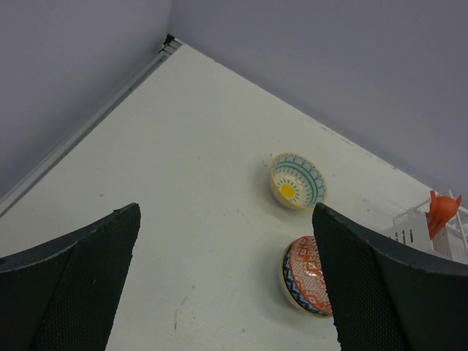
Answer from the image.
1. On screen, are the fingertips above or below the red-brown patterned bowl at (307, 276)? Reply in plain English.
The fingertips appear above the red-brown patterned bowl at (307, 276) in the shot.
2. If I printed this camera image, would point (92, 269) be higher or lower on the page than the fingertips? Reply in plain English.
In the camera image, point (92, 269) appears lower than the fingertips.
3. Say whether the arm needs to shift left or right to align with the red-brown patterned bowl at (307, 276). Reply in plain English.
It's right for the red-brown patterned bowl at (307, 276).
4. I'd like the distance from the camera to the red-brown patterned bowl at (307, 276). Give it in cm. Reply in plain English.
Close to 40.5 centimeters.
